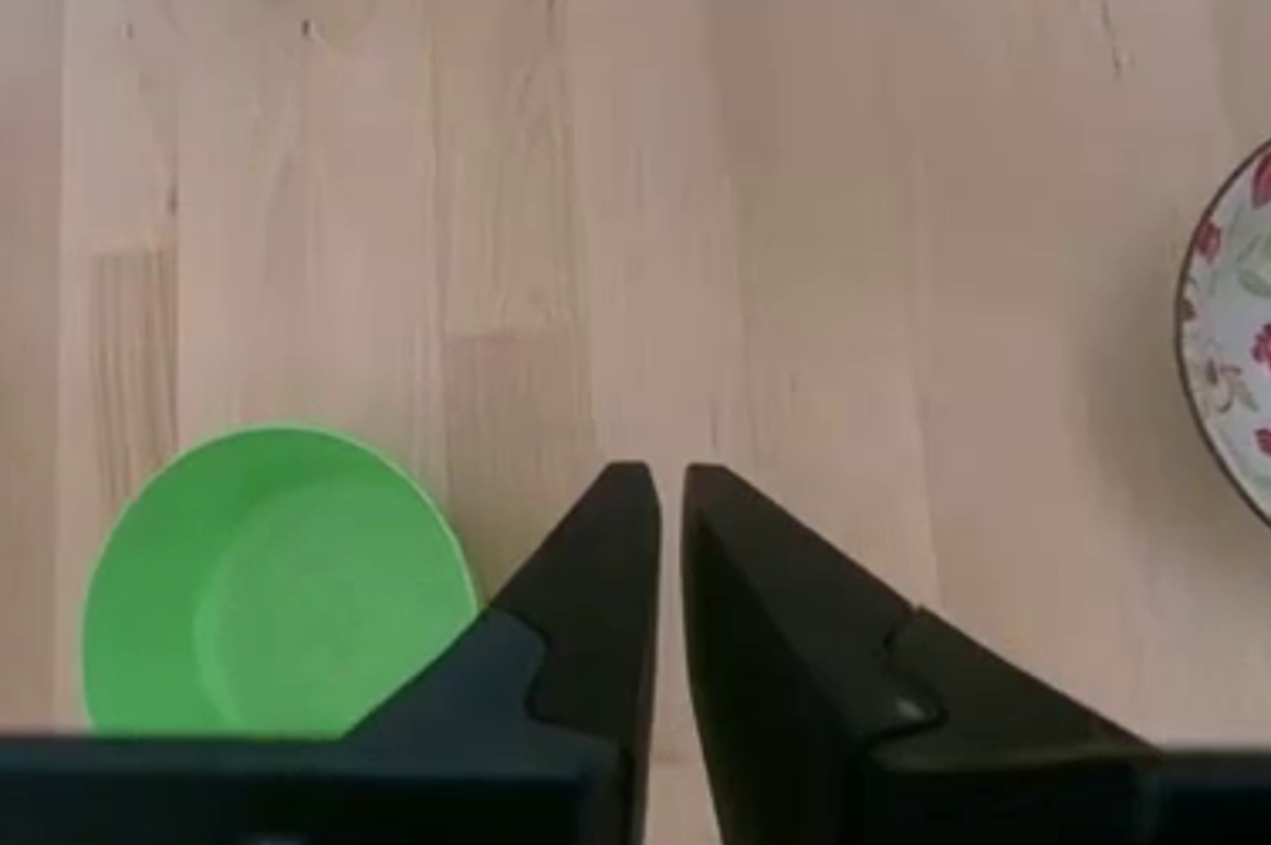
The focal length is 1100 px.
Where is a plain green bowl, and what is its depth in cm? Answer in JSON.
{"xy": [282, 586], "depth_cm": 34.6}
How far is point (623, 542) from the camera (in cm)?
8.5
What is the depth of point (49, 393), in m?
0.381
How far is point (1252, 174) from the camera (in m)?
0.253
